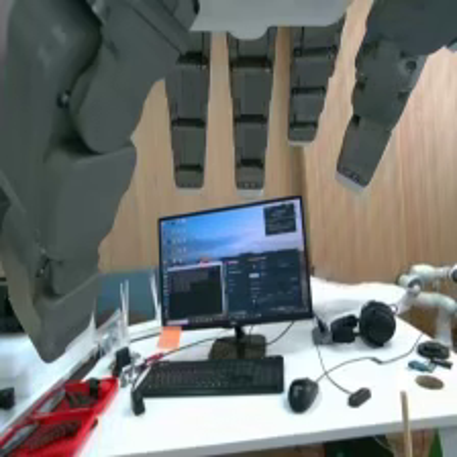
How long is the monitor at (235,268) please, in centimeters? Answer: Best guess, 52.5 cm.
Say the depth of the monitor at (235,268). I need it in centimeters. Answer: The depth is 100.1 cm.
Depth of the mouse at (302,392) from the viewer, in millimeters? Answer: That's 681 mm.
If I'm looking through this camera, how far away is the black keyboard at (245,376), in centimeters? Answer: 81.7 cm, roughly.
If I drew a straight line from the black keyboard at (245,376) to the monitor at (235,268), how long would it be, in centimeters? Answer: My estimate is 28.7 cm.
